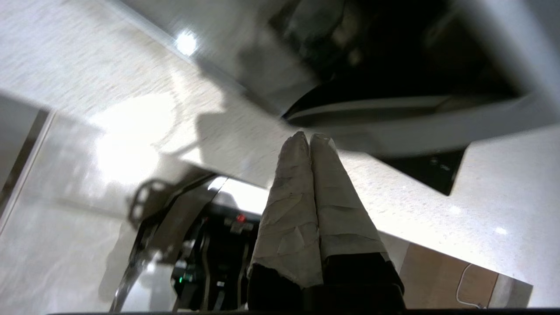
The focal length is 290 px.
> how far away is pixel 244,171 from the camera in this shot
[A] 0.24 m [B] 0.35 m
B
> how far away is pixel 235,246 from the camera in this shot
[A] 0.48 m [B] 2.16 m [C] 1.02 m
C
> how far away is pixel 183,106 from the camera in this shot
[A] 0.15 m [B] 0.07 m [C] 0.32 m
C
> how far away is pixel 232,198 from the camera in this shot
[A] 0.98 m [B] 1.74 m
A
